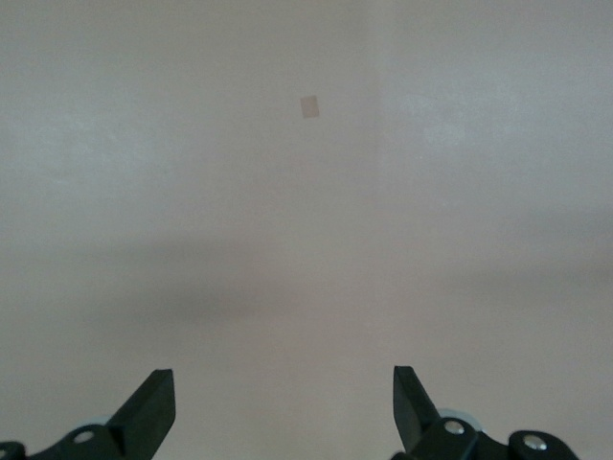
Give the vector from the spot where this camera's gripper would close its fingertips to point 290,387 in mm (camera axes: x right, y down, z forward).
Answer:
(-21, 190, 444)

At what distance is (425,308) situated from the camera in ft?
1.901

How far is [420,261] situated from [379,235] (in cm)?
7.5

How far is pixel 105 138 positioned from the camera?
1.766ft

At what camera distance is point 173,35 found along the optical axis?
511mm

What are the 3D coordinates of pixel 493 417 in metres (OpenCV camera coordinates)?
(0.307, 0.305, 0.613)

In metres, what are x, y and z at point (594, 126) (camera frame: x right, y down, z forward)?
(0.407, -0.153, 0.525)

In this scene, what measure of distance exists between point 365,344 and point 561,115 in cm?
44.4

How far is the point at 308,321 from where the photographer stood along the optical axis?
0.587 meters

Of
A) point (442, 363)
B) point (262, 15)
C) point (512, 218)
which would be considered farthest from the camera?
point (442, 363)

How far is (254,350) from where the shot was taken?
0.597m

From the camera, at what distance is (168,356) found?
1.967 ft

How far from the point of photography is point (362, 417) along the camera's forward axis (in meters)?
0.617

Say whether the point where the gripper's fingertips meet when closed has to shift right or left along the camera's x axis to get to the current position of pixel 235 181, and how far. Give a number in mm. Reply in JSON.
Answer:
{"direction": "left", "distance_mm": 99}

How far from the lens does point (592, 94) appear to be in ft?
1.699

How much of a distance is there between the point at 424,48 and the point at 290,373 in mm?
528

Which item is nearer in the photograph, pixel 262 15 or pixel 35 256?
pixel 262 15

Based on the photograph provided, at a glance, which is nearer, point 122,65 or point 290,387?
point 122,65

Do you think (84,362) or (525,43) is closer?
(525,43)

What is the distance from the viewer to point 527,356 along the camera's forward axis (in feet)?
1.945

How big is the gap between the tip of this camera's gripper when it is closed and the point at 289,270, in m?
0.409

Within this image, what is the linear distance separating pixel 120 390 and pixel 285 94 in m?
0.543

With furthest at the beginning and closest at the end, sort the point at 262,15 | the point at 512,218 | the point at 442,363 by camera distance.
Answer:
the point at 442,363, the point at 512,218, the point at 262,15

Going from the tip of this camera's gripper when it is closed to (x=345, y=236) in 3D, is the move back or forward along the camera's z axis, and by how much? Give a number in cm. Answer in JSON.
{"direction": "forward", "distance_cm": 39.8}

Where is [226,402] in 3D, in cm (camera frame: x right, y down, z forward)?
(-13.8, 27.9, 61.4)

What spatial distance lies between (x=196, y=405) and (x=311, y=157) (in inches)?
17.62

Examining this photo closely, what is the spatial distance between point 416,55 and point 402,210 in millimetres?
217
